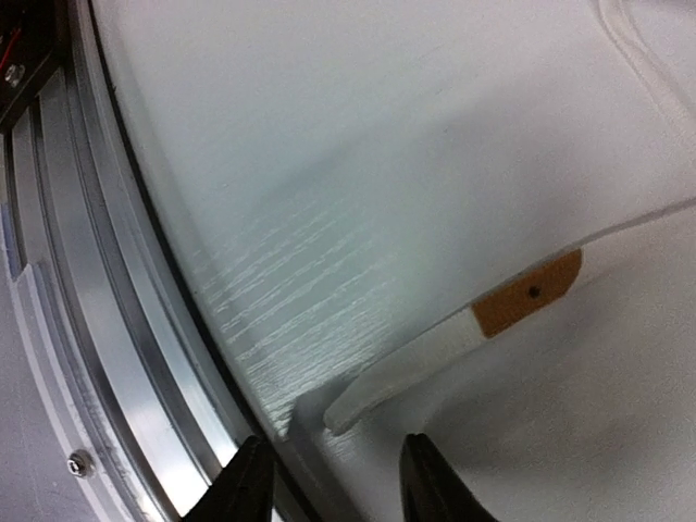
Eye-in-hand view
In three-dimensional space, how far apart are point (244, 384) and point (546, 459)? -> 96 mm.
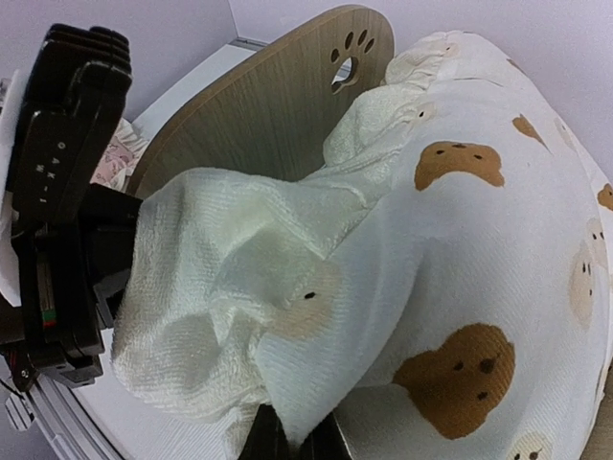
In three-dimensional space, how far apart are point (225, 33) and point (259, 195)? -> 775 mm.
